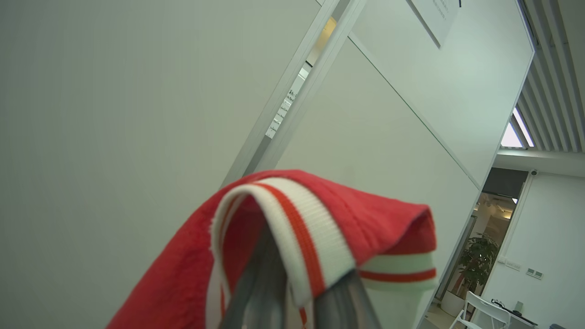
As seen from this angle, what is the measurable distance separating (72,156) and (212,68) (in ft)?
0.94

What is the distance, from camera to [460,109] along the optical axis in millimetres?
843

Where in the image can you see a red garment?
(379, 220)

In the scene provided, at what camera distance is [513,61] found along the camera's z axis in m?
0.99

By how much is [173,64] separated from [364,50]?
1.533 ft

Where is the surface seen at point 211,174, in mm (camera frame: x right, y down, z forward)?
(-171, 23, 477)

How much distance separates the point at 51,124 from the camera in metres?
0.34

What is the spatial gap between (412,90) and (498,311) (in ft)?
8.77

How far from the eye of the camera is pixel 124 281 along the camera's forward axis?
0.43 m

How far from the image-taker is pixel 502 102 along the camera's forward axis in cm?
99.9

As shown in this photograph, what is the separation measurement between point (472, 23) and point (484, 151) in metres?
0.55

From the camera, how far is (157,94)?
40.5 cm

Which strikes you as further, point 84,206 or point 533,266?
point 533,266

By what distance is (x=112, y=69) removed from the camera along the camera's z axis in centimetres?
36.6

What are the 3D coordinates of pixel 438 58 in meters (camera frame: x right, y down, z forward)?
(0.490, -0.351, 0.734)

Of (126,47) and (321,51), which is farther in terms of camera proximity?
(321,51)

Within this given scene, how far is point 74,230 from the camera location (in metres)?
0.38

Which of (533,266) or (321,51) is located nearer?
(321,51)
